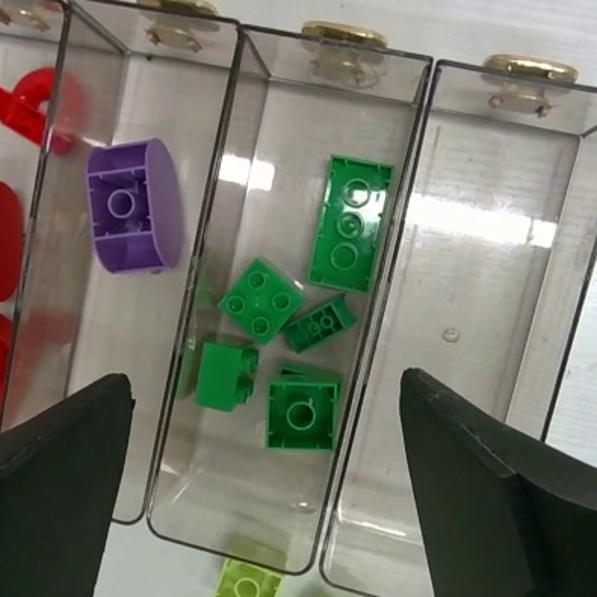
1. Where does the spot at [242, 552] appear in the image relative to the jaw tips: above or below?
The spot at [242, 552] appears below the jaw tips in the image.
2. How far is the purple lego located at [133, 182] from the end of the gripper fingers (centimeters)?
It's 16.8 centimetres.
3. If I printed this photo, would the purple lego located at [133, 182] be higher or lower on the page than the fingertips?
In the photo, the purple lego located at [133, 182] appears higher than the fingertips.
